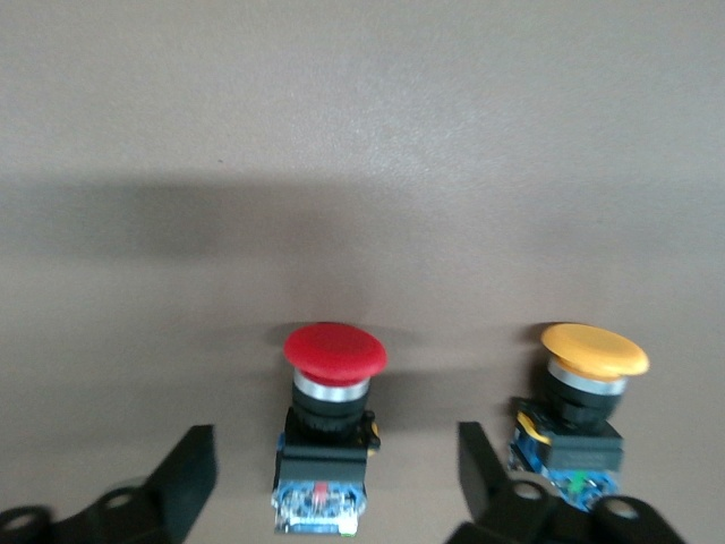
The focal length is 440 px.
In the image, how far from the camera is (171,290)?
0.553 ft

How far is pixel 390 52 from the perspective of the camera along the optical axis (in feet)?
0.522

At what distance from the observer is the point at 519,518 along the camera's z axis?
9.6cm

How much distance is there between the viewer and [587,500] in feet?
0.599

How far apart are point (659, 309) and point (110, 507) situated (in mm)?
218

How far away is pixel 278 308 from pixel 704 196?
0.613 ft

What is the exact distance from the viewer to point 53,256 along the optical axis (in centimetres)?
16.1

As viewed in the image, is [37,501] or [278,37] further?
[37,501]

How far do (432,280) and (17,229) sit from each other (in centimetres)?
15.6

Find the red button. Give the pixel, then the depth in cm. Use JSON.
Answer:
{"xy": [332, 421], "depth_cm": 16.1}

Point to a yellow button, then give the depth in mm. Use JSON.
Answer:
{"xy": [582, 414], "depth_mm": 172}

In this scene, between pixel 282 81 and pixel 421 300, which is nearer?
pixel 282 81

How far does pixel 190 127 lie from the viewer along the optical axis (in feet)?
0.514

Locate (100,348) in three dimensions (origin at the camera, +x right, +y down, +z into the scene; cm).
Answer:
(-10.3, 2.9, 17.0)

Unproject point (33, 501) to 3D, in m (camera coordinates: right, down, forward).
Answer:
(-0.137, 0.094, 0.180)

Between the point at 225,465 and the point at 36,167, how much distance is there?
0.137m

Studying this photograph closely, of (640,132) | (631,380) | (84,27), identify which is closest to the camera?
(84,27)

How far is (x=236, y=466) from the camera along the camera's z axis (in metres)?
0.189

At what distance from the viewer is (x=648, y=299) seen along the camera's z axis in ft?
0.637
